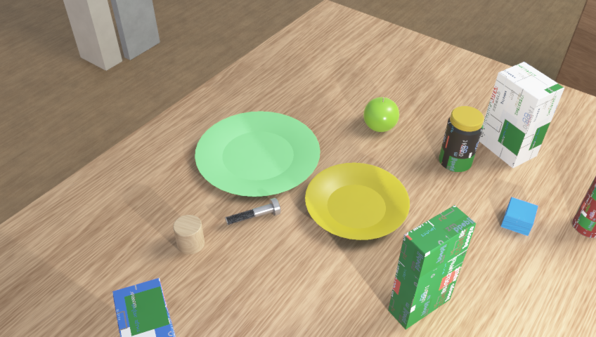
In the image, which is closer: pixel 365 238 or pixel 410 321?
pixel 410 321

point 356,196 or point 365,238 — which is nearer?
point 365,238

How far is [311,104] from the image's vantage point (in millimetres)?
1250

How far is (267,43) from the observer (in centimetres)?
142.0

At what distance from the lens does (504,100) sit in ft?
3.50

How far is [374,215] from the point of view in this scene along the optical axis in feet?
3.35

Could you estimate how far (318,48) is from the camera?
140.8 centimetres

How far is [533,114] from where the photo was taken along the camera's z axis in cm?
102.0

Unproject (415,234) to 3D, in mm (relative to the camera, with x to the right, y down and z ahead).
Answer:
(154, 87, 758)

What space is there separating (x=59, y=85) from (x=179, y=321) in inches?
73.71

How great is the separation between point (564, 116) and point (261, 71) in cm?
66.7

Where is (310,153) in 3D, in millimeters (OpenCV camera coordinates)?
(24, -29, 1123)

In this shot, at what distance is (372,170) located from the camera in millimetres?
1080

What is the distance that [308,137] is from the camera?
45.42 inches

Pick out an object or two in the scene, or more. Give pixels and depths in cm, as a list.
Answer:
- plate (257,154): 113.3 cm
- box (429,265): 76.7 cm

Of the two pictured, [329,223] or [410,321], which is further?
[329,223]

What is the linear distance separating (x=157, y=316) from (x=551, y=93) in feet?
2.48

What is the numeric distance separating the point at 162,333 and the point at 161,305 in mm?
38
